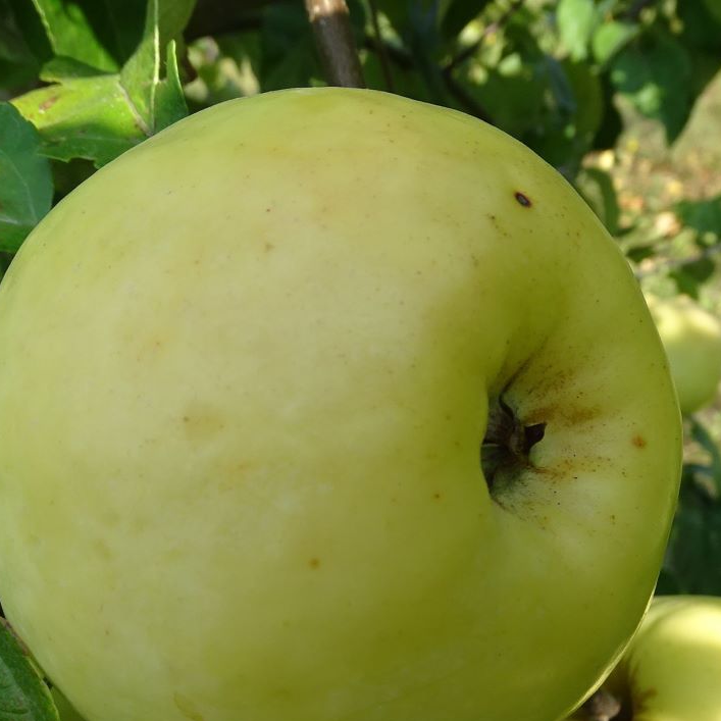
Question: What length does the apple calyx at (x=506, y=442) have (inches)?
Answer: 0.4

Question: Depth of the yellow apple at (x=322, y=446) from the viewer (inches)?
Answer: 7.0

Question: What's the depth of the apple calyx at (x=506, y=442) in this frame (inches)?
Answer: 8.1

